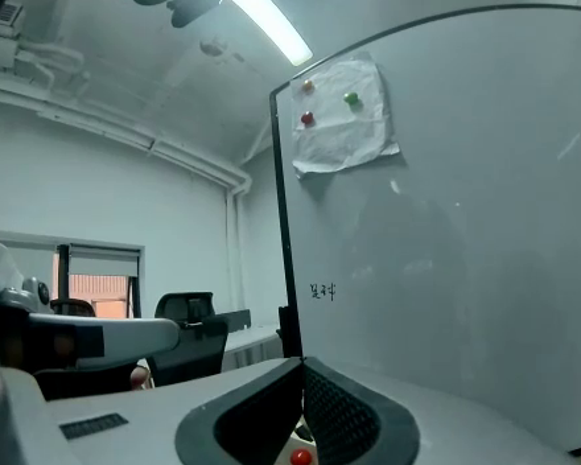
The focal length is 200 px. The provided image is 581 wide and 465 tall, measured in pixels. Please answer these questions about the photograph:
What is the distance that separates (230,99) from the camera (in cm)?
236.9

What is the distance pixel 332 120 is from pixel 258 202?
8.903ft

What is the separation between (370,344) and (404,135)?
0.344m

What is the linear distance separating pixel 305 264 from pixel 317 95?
37.9 cm

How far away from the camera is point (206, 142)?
9.041ft

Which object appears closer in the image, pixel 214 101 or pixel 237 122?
pixel 214 101

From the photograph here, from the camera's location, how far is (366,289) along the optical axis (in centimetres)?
28.7

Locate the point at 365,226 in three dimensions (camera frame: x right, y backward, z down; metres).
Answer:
(0.119, -0.307, -0.011)

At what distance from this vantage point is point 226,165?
2.642 m

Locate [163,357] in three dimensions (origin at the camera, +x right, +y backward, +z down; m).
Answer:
(-0.650, -0.782, 0.594)

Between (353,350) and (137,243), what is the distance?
2.329m

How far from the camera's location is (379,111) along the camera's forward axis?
1.052 feet

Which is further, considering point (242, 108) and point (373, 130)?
point (242, 108)

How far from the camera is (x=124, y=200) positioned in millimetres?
1831

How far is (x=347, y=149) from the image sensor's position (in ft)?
1.146

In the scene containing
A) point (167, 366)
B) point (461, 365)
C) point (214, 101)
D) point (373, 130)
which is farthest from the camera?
point (214, 101)

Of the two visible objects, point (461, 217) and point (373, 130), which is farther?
point (373, 130)

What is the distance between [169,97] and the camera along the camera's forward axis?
6.859 ft

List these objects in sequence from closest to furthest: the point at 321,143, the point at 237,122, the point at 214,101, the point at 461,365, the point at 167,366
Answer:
the point at 461,365 → the point at 321,143 → the point at 167,366 → the point at 214,101 → the point at 237,122

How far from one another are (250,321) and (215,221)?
1477 mm

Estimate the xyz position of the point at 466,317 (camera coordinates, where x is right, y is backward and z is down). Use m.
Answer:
(0.236, -0.193, 0.106)

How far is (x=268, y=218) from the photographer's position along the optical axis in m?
2.861

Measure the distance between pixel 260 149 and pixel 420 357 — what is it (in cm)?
333.2
